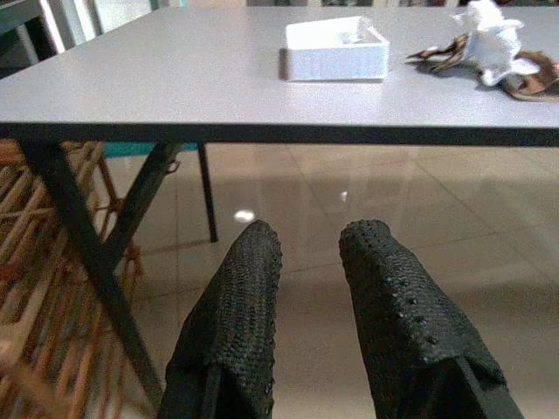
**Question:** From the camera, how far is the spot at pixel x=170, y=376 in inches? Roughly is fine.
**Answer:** About 2 inches

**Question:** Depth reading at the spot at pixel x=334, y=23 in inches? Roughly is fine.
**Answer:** About 18 inches

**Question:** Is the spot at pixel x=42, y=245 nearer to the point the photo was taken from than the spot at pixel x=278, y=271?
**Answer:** No

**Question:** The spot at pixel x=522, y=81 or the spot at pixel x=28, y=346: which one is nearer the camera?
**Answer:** The spot at pixel x=522, y=81

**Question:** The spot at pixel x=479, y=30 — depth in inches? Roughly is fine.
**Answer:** About 13 inches

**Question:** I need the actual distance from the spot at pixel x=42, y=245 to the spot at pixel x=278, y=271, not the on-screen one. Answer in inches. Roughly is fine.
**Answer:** About 21 inches

